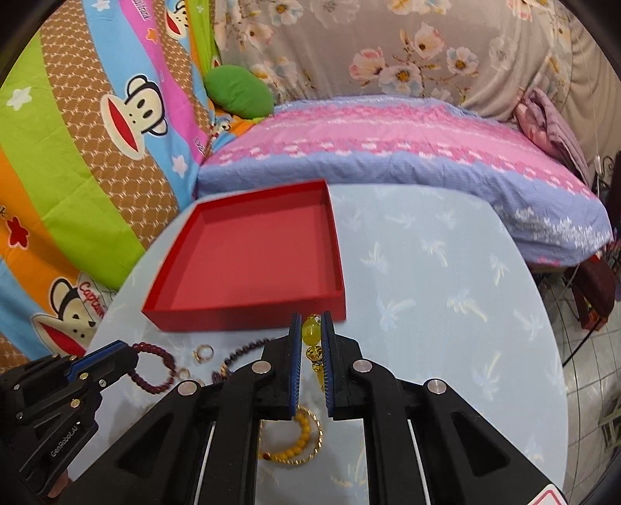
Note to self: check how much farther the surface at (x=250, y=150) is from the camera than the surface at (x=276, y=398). 53.0 cm
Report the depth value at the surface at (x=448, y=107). 80.3 cm
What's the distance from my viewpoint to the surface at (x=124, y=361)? 11.4 cm
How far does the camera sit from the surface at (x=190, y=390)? 6.4 cm
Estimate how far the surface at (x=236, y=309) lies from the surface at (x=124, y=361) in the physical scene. 12.3 cm
